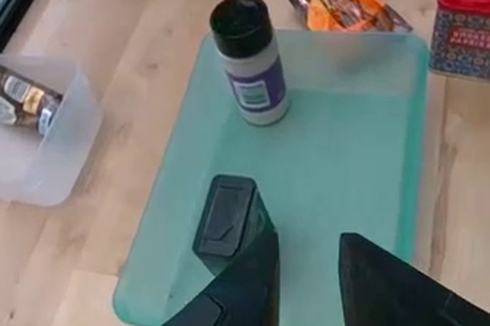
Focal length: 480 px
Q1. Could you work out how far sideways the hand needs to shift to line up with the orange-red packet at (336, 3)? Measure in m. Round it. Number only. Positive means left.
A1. -0.06

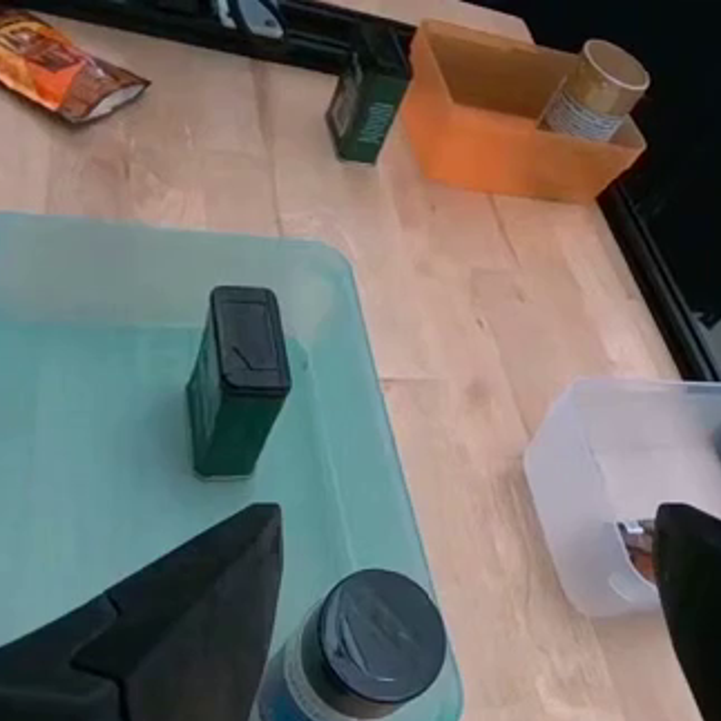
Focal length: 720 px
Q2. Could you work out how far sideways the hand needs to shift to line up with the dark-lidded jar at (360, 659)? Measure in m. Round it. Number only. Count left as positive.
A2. 0.02

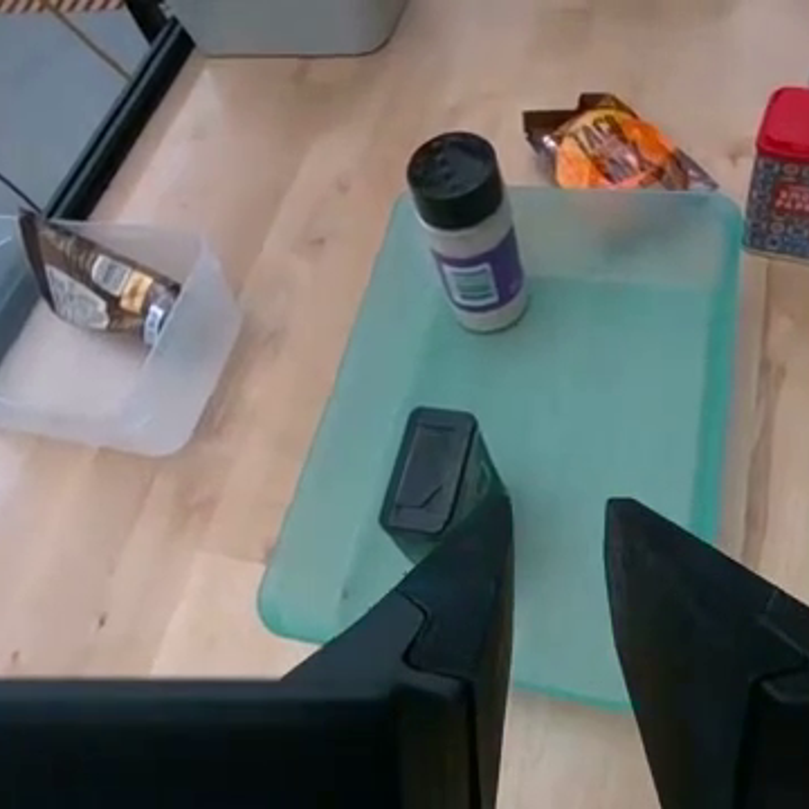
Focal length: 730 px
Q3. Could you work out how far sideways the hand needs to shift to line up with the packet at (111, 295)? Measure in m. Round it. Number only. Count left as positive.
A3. 0.24

